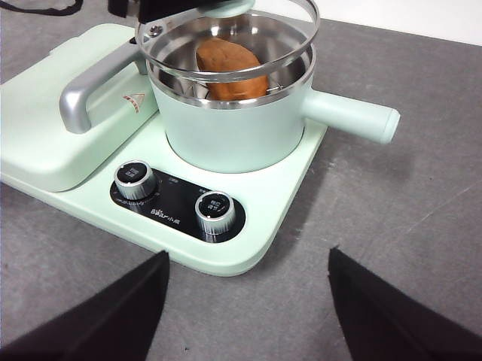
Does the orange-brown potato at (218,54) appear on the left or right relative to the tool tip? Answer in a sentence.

With the gripper as reference, the orange-brown potato at (218,54) sits to the left.

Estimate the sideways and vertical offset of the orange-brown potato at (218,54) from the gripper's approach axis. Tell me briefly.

You'd move 2.7 centimetres left and 6.6 centimetres up.

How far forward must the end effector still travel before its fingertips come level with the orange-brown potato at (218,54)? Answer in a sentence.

Along the tool axis, the orange-brown potato at (218,54) sits beyond the tool tip by 24.3 centimetres.

